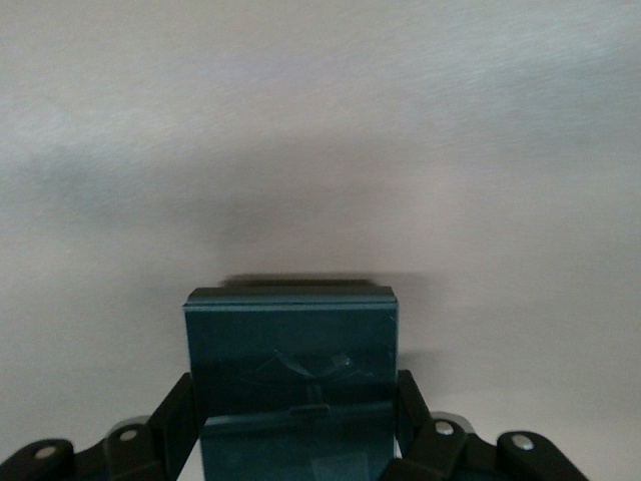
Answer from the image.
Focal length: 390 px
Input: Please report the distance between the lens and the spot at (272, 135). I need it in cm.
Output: Approximately 13.4 cm.
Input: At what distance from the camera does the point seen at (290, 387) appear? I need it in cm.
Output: 13.4 cm or so.
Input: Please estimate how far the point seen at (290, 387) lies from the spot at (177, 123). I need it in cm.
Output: About 9.9 cm, straight-line.
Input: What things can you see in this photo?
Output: A dark teal boxy object, black gripper parts with round metal fasteners, and a plain pale grey surface.
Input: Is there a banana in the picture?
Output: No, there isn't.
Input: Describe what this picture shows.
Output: A dark teal, shiny rectangular object sits between the black jointed arms of a gripper, in front of a plain greyish-white surface with soft shadows.
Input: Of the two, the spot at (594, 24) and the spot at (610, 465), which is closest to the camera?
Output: The spot at (594, 24).
